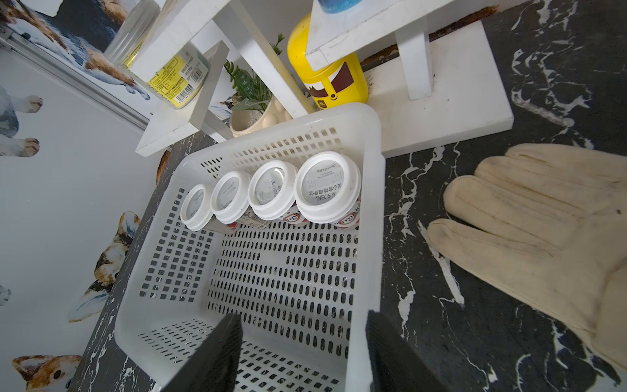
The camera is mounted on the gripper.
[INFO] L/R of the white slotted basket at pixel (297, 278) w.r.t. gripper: Left.
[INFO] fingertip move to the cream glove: Right 201 millimetres, up 5 millimetres and forward 105 millimetres.
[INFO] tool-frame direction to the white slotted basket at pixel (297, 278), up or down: Down.
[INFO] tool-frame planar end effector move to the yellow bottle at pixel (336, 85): Right 38 millimetres and up 84 millimetres.
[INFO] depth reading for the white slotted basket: 292 millimetres.
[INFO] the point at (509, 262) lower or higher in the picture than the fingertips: Higher.
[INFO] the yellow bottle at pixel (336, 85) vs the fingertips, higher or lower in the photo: Higher.
